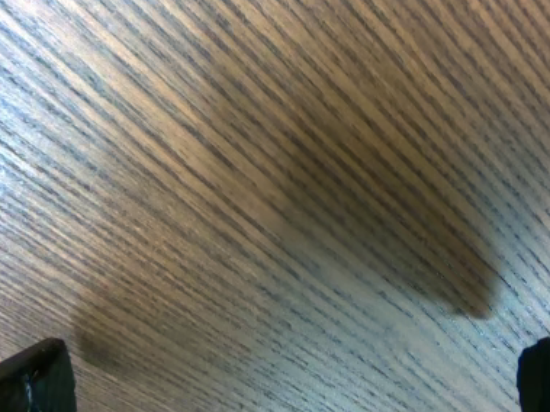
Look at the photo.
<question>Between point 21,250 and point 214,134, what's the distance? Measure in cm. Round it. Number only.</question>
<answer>4</answer>
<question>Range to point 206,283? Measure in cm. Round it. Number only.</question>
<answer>10</answer>
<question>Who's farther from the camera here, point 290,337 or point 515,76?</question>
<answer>point 290,337</answer>
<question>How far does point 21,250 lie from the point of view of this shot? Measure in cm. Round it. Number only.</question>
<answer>9</answer>
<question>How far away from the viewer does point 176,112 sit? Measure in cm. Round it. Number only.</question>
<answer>8</answer>
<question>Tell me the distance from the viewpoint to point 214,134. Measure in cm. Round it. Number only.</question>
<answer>9</answer>
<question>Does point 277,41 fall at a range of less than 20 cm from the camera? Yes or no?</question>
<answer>Yes</answer>
